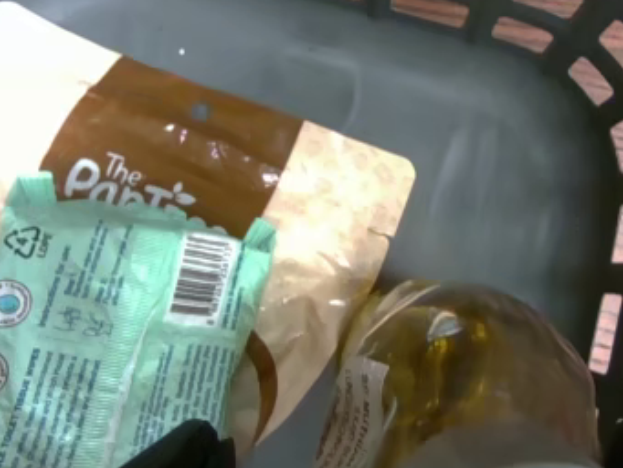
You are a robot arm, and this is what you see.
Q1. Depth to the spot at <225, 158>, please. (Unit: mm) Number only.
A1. 213

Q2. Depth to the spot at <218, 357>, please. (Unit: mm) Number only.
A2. 177

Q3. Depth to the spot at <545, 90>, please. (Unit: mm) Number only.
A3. 202

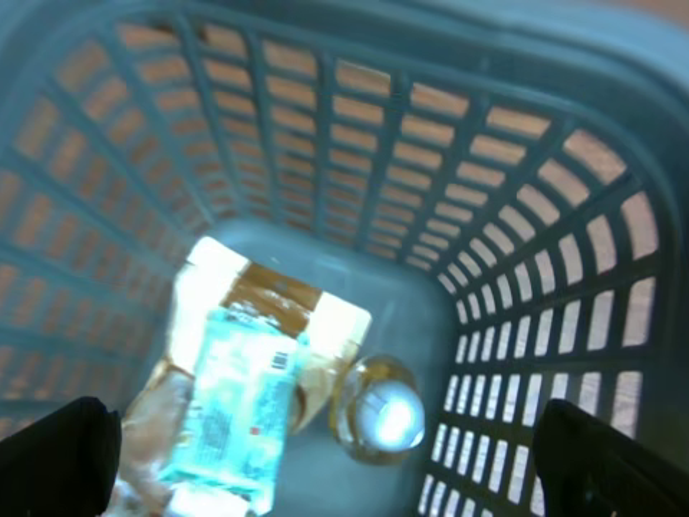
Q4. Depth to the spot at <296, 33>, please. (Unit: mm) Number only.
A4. 199

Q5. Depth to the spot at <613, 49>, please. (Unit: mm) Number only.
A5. 167

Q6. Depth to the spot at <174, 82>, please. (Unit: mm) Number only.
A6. 249

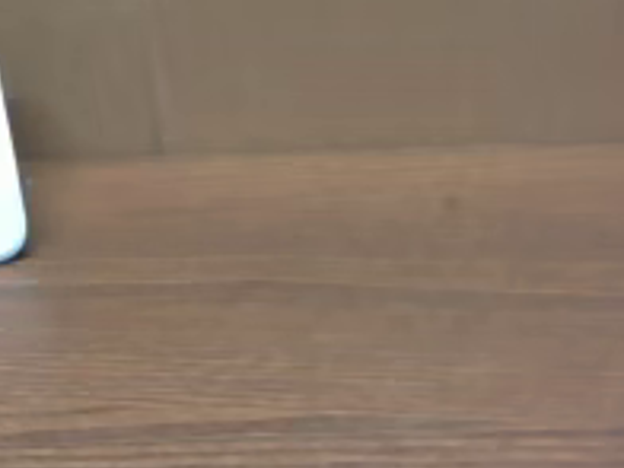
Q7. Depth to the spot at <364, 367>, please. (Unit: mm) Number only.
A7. 442

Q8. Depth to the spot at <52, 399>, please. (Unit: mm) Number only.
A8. 429

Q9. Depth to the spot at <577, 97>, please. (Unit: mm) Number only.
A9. 613

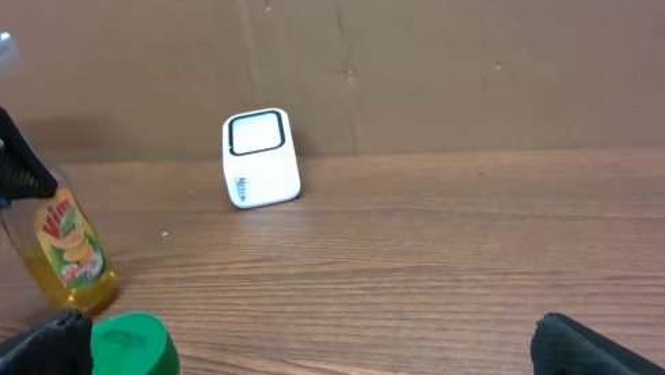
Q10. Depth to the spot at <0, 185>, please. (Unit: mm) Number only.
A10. 313

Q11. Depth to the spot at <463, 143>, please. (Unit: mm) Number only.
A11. 606

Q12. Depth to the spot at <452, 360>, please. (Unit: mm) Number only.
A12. 310

